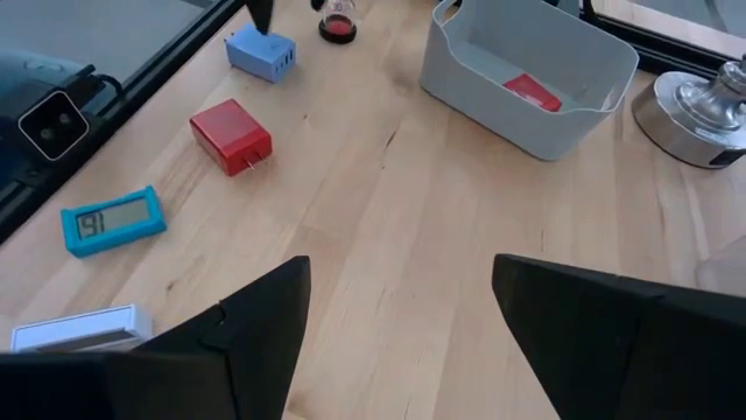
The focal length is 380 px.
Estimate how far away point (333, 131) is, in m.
0.38
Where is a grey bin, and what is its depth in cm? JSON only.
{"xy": [506, 39], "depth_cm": 46.1}
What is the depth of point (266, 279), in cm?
8.9
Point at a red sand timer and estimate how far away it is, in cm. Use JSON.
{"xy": [338, 29], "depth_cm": 44.7}
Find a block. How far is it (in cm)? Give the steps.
Location: (260, 53)
Opposite edges: (227, 38), (291, 65)
Size in pixels = √((291 − 227)² + (65 − 38)²) = 69 px
Real size ≈ 6.8 cm
Distance = focal length × real size ÷ size in pixels = 380 × 6.8 ÷ 69 = 37.4 cm
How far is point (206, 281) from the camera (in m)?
0.28
